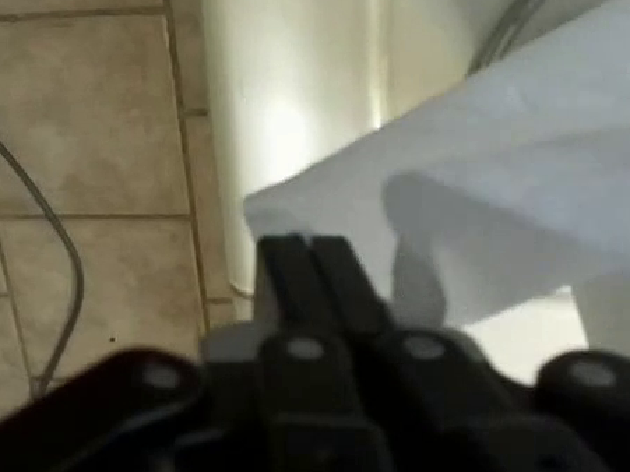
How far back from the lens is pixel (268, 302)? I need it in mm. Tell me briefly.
Pixel (268, 302) appears at a camera distance of 153 millimetres.
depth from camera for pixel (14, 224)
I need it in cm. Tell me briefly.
Seen from the camera, pixel (14, 224) lies at a depth of 148.6 centimetres.
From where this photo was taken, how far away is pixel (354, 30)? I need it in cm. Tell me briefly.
Pixel (354, 30) has a depth from the camera of 30.3 centimetres.
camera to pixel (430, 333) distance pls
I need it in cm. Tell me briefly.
Relative to the camera, pixel (430, 333) sits at a depth of 13.8 centimetres.
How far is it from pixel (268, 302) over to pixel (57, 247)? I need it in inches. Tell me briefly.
As the crow flies, pixel (268, 302) to pixel (57, 247) is 55.1 inches.
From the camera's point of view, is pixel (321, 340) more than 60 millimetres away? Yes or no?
Yes.
